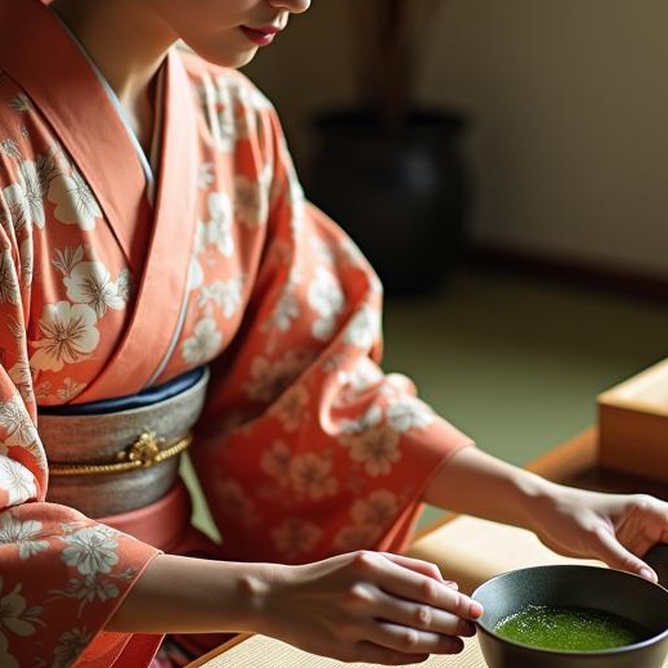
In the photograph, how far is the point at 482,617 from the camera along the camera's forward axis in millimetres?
1439

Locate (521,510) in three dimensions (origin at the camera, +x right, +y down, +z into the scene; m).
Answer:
(0.18, 0.17, 1.78)

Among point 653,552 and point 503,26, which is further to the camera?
point 503,26

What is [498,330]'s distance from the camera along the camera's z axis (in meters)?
4.33

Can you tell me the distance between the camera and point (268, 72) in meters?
4.79

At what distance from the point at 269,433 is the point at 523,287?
9.15ft

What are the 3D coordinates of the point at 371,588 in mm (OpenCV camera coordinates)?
(29, 195, 1447)

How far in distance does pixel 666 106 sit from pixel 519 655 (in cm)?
328

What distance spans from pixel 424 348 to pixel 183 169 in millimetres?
2323

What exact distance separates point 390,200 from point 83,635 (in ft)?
9.91

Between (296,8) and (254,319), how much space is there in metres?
0.42

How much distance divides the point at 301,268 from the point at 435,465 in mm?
289

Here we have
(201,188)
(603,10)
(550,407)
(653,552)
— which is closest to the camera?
(653,552)

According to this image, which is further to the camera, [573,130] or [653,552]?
[573,130]

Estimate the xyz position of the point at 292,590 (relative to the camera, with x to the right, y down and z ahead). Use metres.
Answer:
(-0.03, 0.20, 1.48)

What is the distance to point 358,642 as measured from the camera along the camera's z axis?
1444 mm

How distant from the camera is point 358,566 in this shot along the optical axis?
1.45m

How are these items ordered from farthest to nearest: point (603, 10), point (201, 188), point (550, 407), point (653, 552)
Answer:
point (603, 10)
point (550, 407)
point (201, 188)
point (653, 552)

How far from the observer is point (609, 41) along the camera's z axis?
14.9ft

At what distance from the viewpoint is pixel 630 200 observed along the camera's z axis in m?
4.61

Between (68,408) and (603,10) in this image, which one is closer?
(68,408)

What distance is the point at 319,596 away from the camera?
1.46m

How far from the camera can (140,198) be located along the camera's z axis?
1.85m
